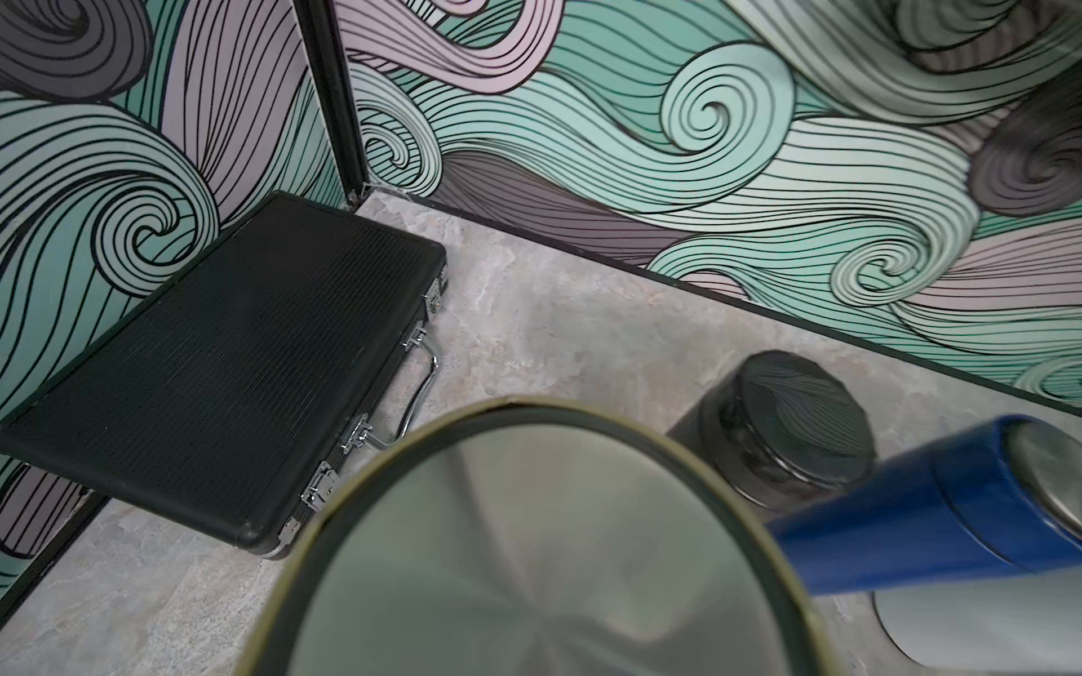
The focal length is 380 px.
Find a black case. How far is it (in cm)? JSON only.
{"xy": [197, 416], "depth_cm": 28.2}
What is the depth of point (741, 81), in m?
0.384
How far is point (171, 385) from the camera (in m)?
0.291
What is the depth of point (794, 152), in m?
0.417
